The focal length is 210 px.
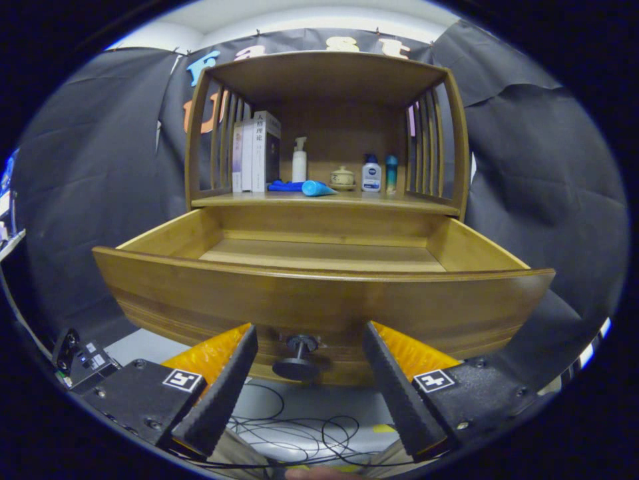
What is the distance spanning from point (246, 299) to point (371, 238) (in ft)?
1.200

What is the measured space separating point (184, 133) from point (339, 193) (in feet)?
3.055

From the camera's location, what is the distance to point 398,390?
65 millimetres

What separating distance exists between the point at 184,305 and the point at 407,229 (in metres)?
0.435

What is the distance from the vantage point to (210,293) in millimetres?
135

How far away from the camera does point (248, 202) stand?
358mm

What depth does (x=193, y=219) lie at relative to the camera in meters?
0.342

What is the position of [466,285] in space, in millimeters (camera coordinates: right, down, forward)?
(104, 36, 121)

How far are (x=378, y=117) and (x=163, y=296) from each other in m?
0.765

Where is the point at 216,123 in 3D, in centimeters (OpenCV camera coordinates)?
(-24.7, -32.7, 39.9)

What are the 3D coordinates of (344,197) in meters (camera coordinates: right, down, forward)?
(0.051, -0.101, 0.429)

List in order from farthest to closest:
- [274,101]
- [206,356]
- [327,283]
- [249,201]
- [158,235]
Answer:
1. [274,101]
2. [249,201]
3. [158,235]
4. [327,283]
5. [206,356]

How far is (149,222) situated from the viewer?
0.868 m

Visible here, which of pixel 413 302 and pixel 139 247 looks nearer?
pixel 413 302

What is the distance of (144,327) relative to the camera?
0.164 metres

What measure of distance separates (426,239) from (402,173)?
31.7 centimetres

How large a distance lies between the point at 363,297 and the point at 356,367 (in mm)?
90

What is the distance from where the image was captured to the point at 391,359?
0.089 m

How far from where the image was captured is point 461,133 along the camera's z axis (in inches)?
11.10

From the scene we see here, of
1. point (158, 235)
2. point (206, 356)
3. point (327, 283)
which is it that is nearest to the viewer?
point (206, 356)

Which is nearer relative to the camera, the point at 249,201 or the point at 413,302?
the point at 413,302

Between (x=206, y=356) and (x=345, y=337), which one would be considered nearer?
(x=206, y=356)

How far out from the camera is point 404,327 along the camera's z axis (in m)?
0.137
